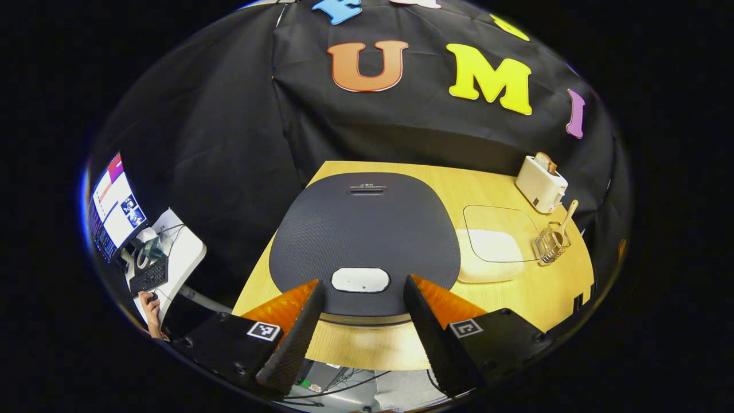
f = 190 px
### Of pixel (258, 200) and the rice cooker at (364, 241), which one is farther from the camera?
pixel (258, 200)

